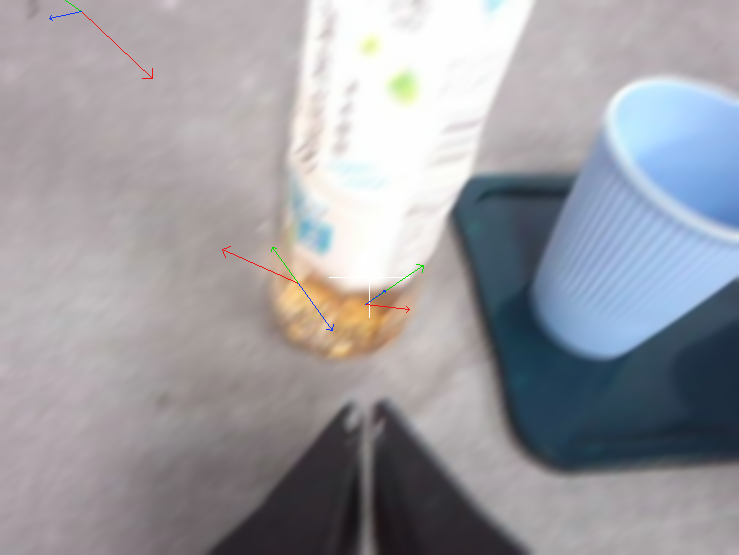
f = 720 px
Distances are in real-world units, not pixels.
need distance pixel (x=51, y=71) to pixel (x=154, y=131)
6.8 centimeters
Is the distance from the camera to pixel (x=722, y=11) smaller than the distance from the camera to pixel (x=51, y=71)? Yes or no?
no
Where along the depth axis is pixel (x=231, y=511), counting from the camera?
27.4 centimeters
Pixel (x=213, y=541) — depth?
26.7 centimeters
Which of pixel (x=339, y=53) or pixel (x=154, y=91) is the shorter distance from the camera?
pixel (x=339, y=53)
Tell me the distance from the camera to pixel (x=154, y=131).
37.1 centimeters
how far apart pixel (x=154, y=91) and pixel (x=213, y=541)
23.7 centimeters
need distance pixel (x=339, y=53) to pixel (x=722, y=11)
45.9 centimeters
